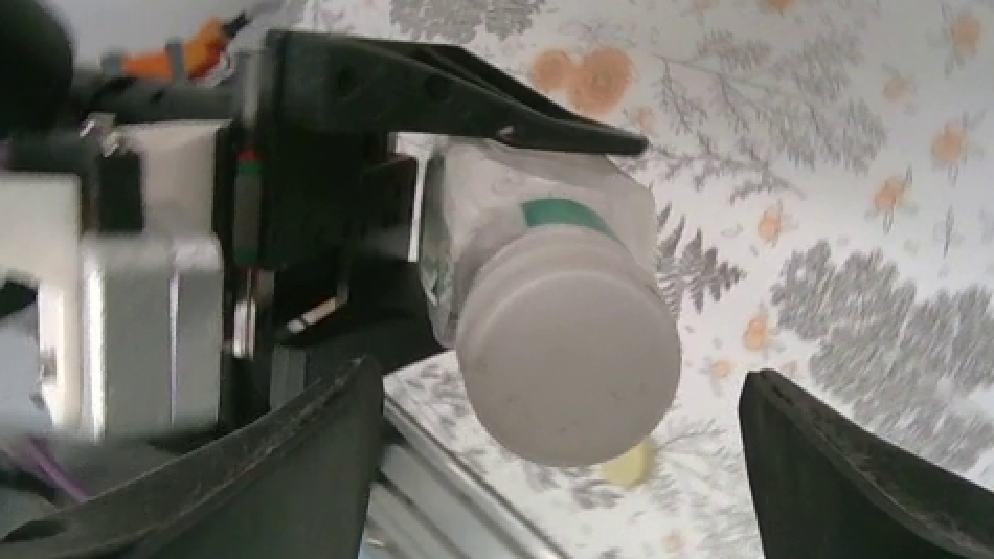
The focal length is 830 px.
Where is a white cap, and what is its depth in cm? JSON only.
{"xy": [568, 331], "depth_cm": 14.2}
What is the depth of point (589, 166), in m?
0.243
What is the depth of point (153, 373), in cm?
16.0
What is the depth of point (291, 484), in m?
0.101
